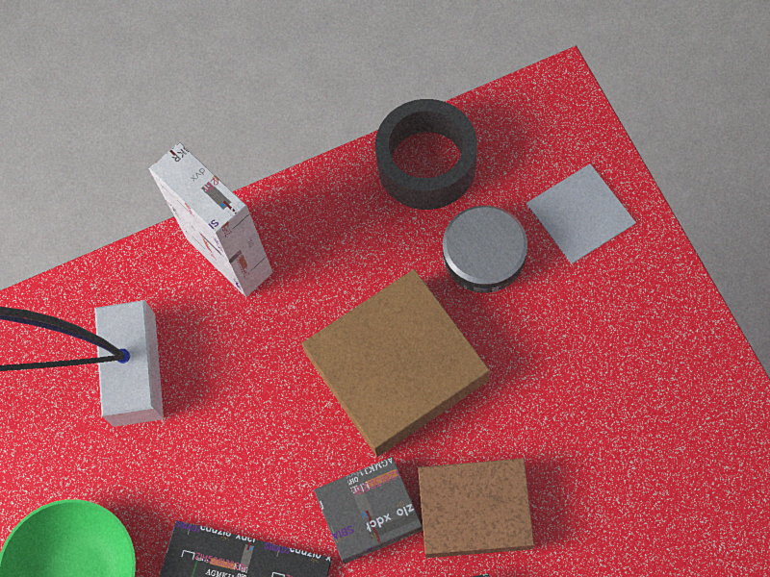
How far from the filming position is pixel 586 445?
1.209 metres

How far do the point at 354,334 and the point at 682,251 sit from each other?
13.65 inches

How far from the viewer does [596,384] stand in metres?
1.229

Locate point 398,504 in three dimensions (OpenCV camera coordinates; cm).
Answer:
(1.3, 20.3, 117.3)

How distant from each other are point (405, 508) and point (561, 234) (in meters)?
0.327

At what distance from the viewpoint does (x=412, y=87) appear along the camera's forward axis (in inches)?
91.48

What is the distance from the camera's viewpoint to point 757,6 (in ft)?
7.688

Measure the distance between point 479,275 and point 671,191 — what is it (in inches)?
42.73

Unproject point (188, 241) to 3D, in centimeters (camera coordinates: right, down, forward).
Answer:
(-20.5, -4.9, 130.3)

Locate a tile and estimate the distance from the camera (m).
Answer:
[580,213], 1.288 m

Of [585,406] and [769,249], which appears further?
[769,249]

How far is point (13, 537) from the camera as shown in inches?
46.16

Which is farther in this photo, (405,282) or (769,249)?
(769,249)

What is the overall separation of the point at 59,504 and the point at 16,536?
0.049 metres

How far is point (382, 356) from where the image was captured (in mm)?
1209

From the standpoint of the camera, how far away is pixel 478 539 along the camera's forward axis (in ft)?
3.790

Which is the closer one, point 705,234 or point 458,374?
point 458,374

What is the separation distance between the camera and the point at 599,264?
1271mm
